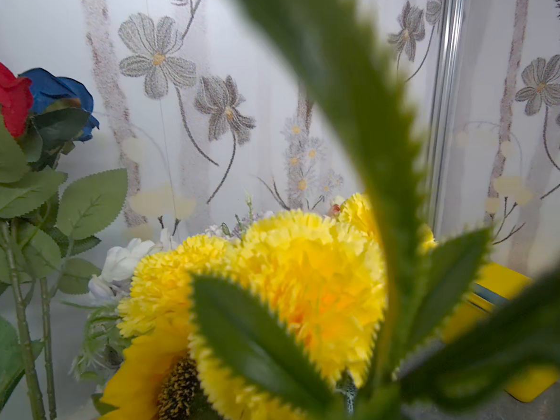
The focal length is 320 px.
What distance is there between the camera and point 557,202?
530 mm

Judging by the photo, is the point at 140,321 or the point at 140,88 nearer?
the point at 140,321

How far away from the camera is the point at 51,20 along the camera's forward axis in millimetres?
438

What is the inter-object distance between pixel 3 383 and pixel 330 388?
12.08 inches

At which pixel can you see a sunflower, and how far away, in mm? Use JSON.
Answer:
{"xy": [175, 402], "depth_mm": 160}

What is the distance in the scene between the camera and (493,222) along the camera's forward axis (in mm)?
648

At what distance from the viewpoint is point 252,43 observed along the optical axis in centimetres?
54.2

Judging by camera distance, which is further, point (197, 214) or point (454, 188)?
point (454, 188)

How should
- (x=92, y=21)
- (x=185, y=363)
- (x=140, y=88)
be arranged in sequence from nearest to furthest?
(x=185, y=363), (x=92, y=21), (x=140, y=88)

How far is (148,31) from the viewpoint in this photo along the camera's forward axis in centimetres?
48.0

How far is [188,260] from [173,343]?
45 millimetres

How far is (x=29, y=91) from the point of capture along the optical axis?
31.1 cm

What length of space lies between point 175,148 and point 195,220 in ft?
0.365

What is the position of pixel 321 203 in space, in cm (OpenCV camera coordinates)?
(9.3, -1.2, 67.3)

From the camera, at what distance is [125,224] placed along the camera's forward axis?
52.6cm

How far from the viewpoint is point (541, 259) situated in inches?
22.10

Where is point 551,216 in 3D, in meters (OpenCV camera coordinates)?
(0.539, 0.010, 0.541)

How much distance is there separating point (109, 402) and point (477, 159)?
0.764 meters
